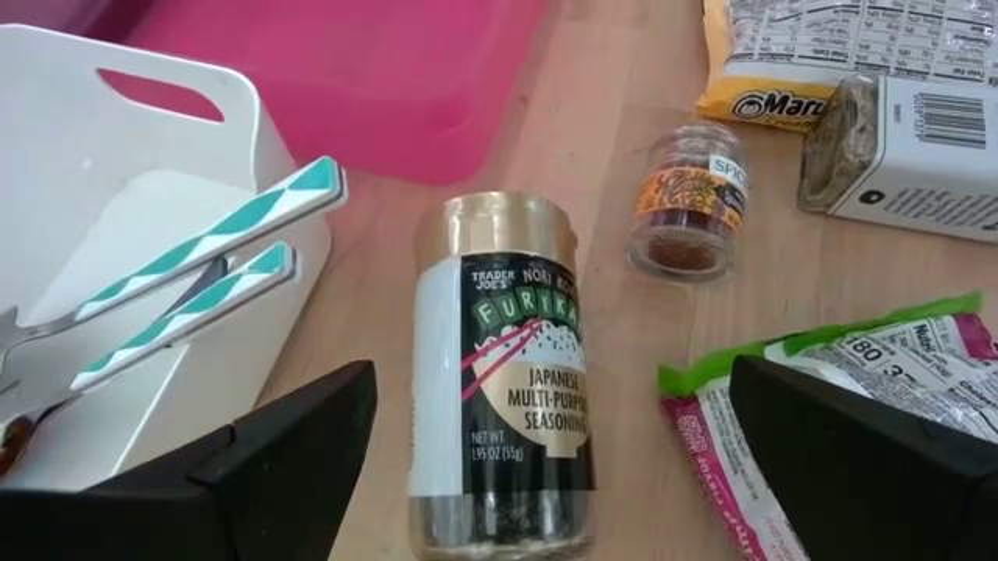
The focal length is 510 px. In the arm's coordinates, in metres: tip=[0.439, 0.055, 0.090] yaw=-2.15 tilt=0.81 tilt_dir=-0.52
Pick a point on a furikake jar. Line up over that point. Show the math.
Furikake jar: pixel (507, 374)
Going straight down, the gripper lands at: (548, 409)
Gap right in the picture ≈ -0.011 m
Gap up in the picture ≈ 0.010 m
Picture right, in the arm's axes = (cos(yaw), sin(yaw)) = (cos(-2.15), sin(-2.15)) = (-0.547, -0.837)
Picture up, in the arm's axes = (-sin(yaw), cos(yaw)) = (0.837, -0.547)
Move = gap right · picture right + gap up · picture up = -0.011 · (-0.547, -0.837) + 0.010 · (0.837, -0.547) = (0.014, 0.004) m
Goal = tip + move = (0.439, 0.055) + (0.014, 0.004) = (0.453, 0.059) m
Length of the move = √(0.014² + 0.004²) = 0.015 m
Lined up to begin with (within 0.02 m)? 0.015 < 0.02, so yes
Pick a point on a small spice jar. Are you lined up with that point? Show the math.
Small spice jar: pixel (685, 203)
Going straight down, the gripper lands at: (548, 409)
Gap right in the picture ≈ 0.052 m
Gap up in the picture ≈ 0.076 m
Picture right, in the arm's axes = (cos(yaw), sin(yaw)) = (cos(-2.15), sin(-2.15)) = (-0.547, -0.837)
Picture up, in the arm's axes = (-sin(yaw), cos(yaw)) = (0.837, -0.547)
Move = gap right · picture right + gap up · picture up = 0.052 · (-0.547, -0.837) + 0.076 · (0.837, -0.547) = (0.035, -0.085) m
Goal = tip + move = (0.439, 0.055) + (0.035, -0.085) = (0.474, -0.030) m
Length of the move = √(0.035² + (-0.085)²) = 0.092 m
Lined up (within 0.02 m)? 0.092 ≥ 0.02, so no
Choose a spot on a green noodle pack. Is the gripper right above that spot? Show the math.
Green noodle pack: pixel (874, 374)
Going straight down, the gripper lands at: (548, 409)
Gap right in the picture ≈ 0.103 m
Gap up in the picture ≈ 0.014 m
Picture right, in the arm's axes = (cos(yaw), sin(yaw)) = (cos(-2.15), sin(-2.15)) = (-0.547, -0.837)
Picture up, in the arm's axes = (-sin(yaw), cos(yaw)) = (0.837, -0.547)
Move = gap right · picture right + gap up · picture up = 0.103 · (-0.547, -0.837) + 0.014 · (0.837, -0.547) = (-0.045, -0.094) m
Goal = tip + move = (0.439, 0.055) + (-0.045, -0.094) = (0.394, -0.039) m
Length of the move = √((-0.045)² + (-0.094)²) = 0.104 m
Lined up (within 0.02 m)? 0.104 ≥ 0.02, so no
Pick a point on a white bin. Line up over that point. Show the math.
White bin: pixel (94, 203)
Going straight down, the gripper lands at: (548, 409)
Gap right in the picture ≈ -0.216 m
Gap up in the picture ≈ 0.112 m
Picture right, in the arm's axes = (cos(yaw), sin(yaw)) = (cos(-2.15), sin(-2.15)) = (-0.547, -0.837)
Picture up, in the arm's axes = (-sin(yaw), cos(yaw)) = (0.837, -0.547)
Move = gap right · picture right + gap up · picture up = -0.216 · (-0.547, -0.837) + 0.112 · (0.837, -0.547) = (0.212, 0.120) m
Goal = tip + move = (0.439, 0.055) + (0.212, 0.120) = (0.651, 0.175) m
Length of the move = √(0.212² + 0.120²) = 0.244 m
Lined up to begin with (within 0.02 m)? 0.244 ≥ 0.02, so no
